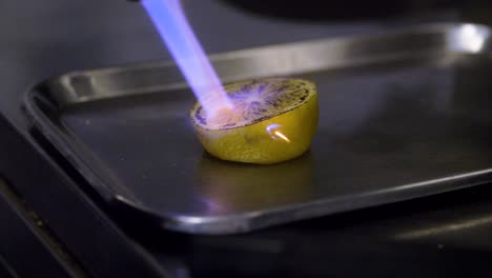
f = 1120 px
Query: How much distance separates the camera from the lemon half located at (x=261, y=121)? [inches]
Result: It's 21.3 in away.
